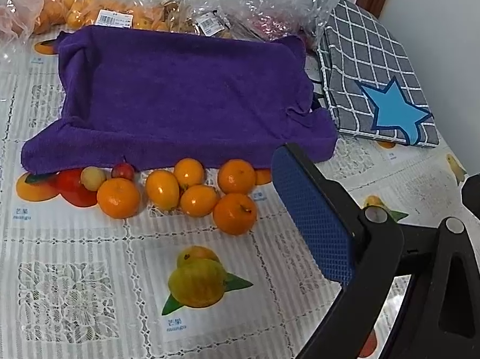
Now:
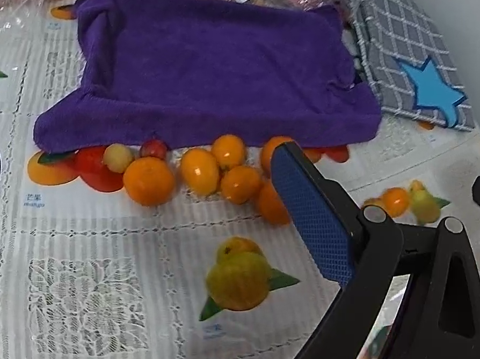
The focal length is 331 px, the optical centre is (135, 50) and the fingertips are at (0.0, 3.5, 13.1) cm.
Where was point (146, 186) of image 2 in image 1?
[116, 202]
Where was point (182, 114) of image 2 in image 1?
[148, 142]
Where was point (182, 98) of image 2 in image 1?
[150, 126]
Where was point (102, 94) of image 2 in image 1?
[79, 124]
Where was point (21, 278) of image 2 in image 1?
[12, 279]
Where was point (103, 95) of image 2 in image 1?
[80, 125]
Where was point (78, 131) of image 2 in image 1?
[58, 156]
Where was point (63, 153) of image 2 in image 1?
[46, 174]
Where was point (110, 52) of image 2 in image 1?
[87, 85]
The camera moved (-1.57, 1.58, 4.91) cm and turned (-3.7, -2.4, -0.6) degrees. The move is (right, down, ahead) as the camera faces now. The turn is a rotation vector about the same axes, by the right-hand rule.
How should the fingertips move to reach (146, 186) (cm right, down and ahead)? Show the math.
Same point in image 1: (116, 202)
Lens distortion: too large to triangulate
Estimated depth ≈ 23.7 cm
Right of the camera ≈ 0.8 cm
Down from the camera ≈ 10.4 cm
Offset = (right, down, depth) - fingertips = (0.8, 10.4, 23.7) - (0.0, 3.5, 13.1) = (0.8, 6.9, 10.6) cm
Between the fingers? no
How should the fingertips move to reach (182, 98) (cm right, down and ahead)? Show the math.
Same point in image 1: (150, 126)
Lens distortion: small
Without the rotation = (150, 126) rotated by (3.7, 2.4, 0.6) degrees = (163, 104)
Parallax in x = 163 - 182 = -19 px
Pixels from centre = 163 - 135 = 28 px
Depth = (focal length * move right - pixels from centre * move ahead) / parallax = (331 * (-1.57) - 28 * 4.91) / (-19) = (-519.67 - 137.48) / (-19) = -657.15 / (-19) = 34.6 cm
Right of the camera = (x - centre x) * depth / focal length = (182 - 135) * 34.6 / 331 = 4.9 cm
Down from the camera = (y - centre y) * depth / focal length = (98 - 50) * 34.6 / 331 = 5.0 cm
Offset = (right, down, depth) - fingertips = (4.9, 5.0, 34.6) - (0.0, 3.5, 13.1) = (4.9, 1.5, 21.5) cm
Between the fingers? no
